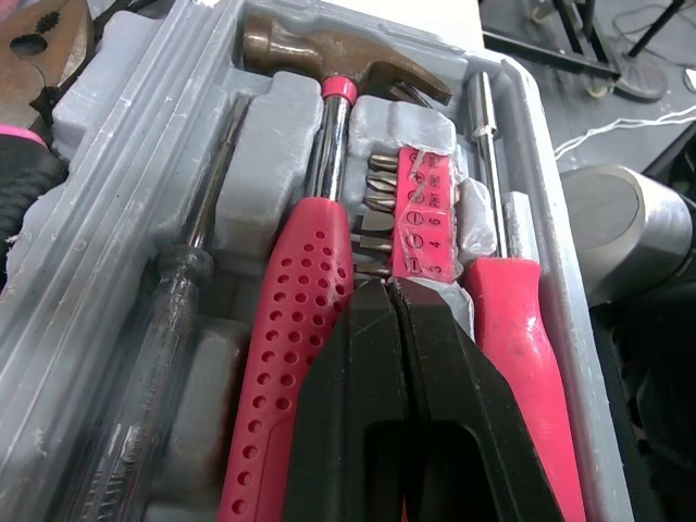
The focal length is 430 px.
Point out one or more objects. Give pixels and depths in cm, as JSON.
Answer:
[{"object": "bit holder", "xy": [419, 213], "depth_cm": 12.0}, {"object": "hammer", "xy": [325, 49], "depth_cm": 14.6}, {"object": "pink-handled screwdriver", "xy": [522, 326], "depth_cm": 10.4}]

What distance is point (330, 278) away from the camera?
0.100m

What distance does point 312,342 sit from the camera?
92mm

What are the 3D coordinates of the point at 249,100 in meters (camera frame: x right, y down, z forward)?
(-0.031, -0.049, 0.133)

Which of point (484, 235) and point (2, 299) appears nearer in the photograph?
point (2, 299)

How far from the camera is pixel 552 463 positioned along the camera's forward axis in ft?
0.285

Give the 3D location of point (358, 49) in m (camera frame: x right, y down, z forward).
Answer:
(0.003, -0.073, 0.149)

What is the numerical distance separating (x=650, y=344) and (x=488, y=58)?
16.7 centimetres

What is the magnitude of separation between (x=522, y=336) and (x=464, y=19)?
0.560 ft

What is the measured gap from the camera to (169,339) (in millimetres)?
86

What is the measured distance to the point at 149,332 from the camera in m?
0.088

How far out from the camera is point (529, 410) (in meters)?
0.093

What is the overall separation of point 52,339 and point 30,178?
1.57 inches

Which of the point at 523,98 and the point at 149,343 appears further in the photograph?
the point at 523,98

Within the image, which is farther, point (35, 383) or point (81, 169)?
point (81, 169)

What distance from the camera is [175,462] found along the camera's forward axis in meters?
0.082

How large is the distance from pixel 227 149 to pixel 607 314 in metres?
0.234

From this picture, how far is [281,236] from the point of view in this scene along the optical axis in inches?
4.18
